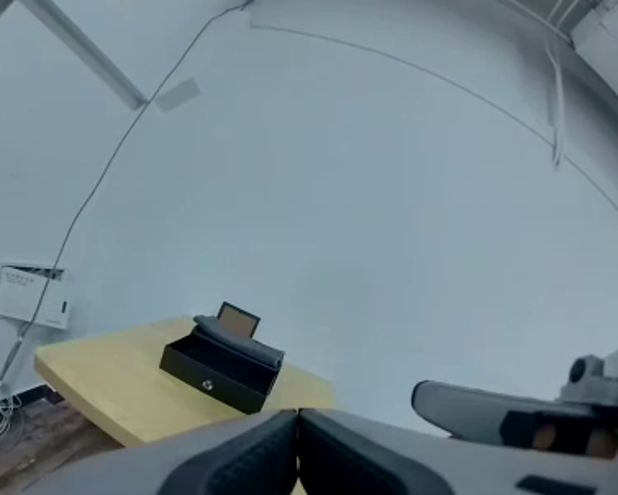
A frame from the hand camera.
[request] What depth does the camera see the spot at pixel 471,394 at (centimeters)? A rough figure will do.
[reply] Approximately 11 cm.
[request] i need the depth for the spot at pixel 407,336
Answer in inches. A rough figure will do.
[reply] Looks like 33 in.
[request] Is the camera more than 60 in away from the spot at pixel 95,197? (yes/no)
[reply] no
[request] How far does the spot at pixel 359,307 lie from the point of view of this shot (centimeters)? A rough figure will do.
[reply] Around 84 cm.
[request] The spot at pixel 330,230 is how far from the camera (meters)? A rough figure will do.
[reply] It's 0.89 m away.
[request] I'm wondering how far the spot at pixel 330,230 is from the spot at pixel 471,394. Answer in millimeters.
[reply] Just about 786 mm.
